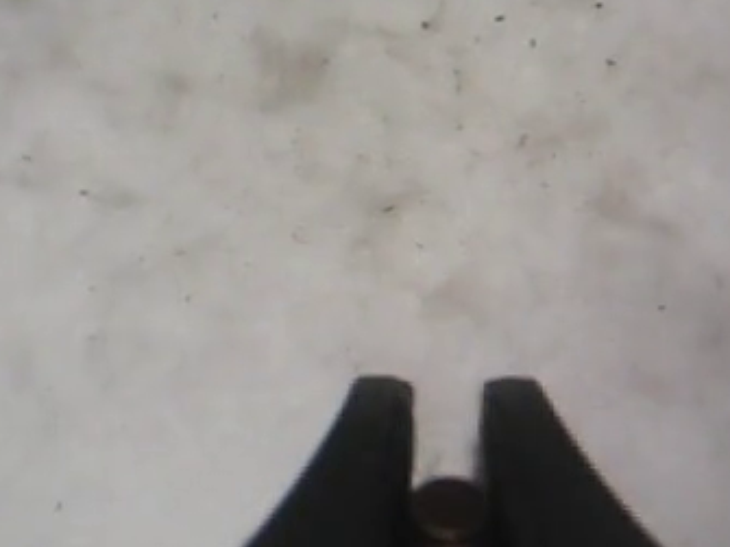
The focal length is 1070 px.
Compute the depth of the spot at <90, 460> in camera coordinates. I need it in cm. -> Close to 24.4 centimetres.
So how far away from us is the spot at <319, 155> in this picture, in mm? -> Estimated at 222 millimetres.
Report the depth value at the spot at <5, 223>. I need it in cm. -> Its depth is about 24.0 centimetres.
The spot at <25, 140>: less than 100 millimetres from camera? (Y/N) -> N
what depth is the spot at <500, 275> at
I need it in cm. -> Roughly 21.7 centimetres.
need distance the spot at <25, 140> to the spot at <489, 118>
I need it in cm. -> Somewhere around 10.1 centimetres.
